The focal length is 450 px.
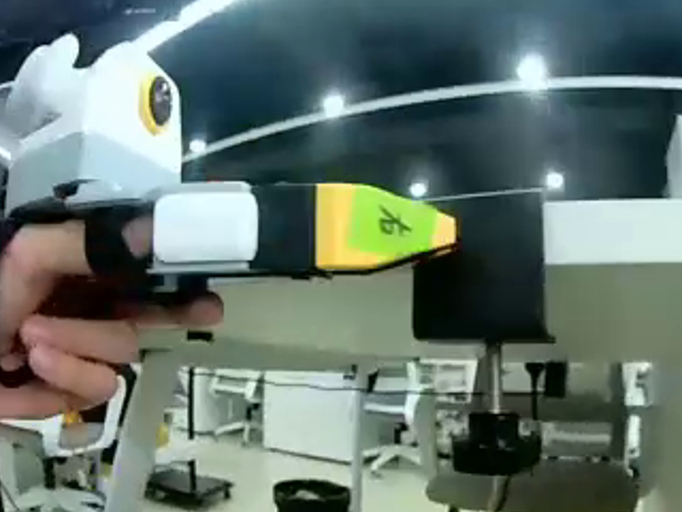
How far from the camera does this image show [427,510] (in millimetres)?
1855

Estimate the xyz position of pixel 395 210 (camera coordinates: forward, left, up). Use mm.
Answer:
(143, -17, 15)

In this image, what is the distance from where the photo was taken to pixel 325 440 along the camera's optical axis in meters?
2.963

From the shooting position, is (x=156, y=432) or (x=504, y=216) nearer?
(x=504, y=216)

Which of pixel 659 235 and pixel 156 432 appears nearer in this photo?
pixel 659 235

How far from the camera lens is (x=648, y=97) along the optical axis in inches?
106.80

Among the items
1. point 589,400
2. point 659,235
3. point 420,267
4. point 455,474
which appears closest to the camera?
point 659,235

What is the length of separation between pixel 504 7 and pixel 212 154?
324.0 cm

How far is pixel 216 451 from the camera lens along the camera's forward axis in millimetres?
3028

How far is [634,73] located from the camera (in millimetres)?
2621

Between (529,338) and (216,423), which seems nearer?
(529,338)

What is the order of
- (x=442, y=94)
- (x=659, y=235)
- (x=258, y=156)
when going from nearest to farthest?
1. (x=659, y=235)
2. (x=442, y=94)
3. (x=258, y=156)

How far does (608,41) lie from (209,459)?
3.912 meters

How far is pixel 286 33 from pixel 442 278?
3.341 meters

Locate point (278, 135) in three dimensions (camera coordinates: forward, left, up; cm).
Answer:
(423.7, 65.3, 115.2)

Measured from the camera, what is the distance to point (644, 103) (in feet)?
9.159

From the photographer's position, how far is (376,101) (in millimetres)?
3527

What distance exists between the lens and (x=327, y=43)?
310.1 cm

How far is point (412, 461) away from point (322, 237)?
10.415 feet

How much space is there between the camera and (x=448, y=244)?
0.500ft

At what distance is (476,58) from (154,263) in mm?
3340

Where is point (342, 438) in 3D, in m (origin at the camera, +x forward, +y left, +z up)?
(2.901, 0.037, -1.222)

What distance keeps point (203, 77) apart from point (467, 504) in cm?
372.6
